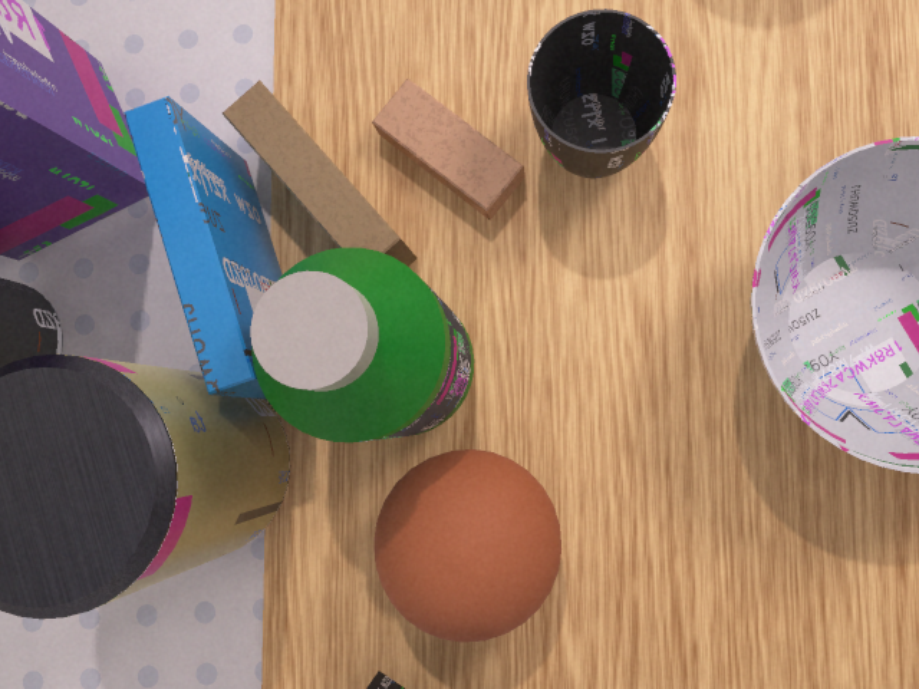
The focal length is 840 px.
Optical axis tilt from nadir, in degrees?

8 degrees

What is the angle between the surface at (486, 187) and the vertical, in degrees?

90 degrees

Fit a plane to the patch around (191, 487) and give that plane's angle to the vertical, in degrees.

0 degrees

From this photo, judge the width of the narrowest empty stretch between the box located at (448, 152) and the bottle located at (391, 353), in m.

0.039 metres

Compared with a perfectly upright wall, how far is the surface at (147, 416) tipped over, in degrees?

45 degrees

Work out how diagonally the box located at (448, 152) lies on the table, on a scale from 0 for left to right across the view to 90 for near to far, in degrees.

39 degrees

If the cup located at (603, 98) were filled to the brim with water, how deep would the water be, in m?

0.055 metres

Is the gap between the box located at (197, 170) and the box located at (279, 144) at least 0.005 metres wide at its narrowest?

yes

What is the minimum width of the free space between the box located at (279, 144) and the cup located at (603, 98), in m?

0.063 metres

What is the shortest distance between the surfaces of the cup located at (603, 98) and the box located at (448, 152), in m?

0.011 metres

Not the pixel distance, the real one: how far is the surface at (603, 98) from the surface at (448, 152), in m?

0.068 metres

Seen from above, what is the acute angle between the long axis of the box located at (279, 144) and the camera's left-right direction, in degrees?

49 degrees

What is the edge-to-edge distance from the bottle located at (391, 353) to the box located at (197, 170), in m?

0.006 metres

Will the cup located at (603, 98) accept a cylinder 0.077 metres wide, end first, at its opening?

no

